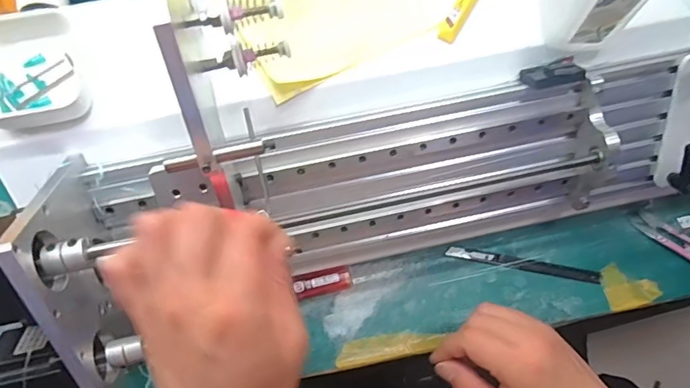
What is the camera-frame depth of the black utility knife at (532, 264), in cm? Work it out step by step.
Edges: (446, 250), (601, 278)
Physical size across the line of sight ≈ 15.5 cm
Size in the image = sqrt((601 - 446)^2 + (278 - 250)^2) = 158 px
Focal length ≈ 510 px
Depth = focal length * physical size / size in the image = 510 * 15.5 / 158 = 50.0 cm
